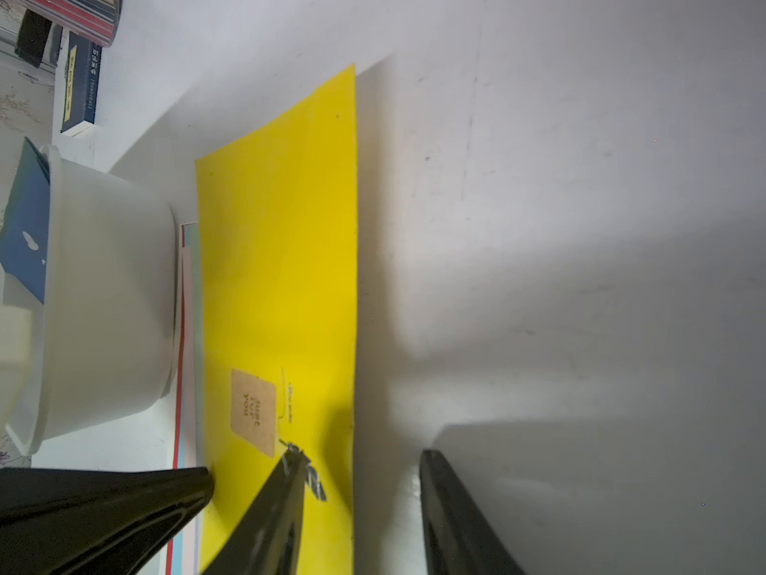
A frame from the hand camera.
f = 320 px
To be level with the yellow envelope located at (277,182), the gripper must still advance 7 centimeters.
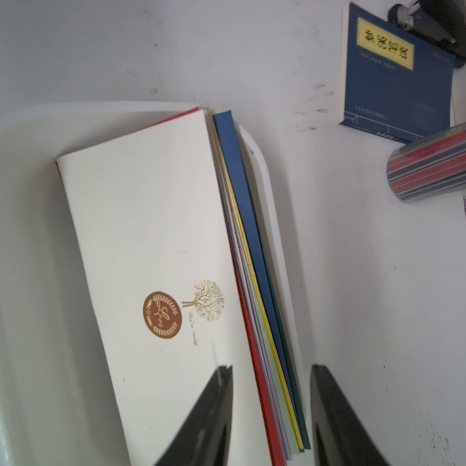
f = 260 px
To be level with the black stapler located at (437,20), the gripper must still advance 34 centimeters.
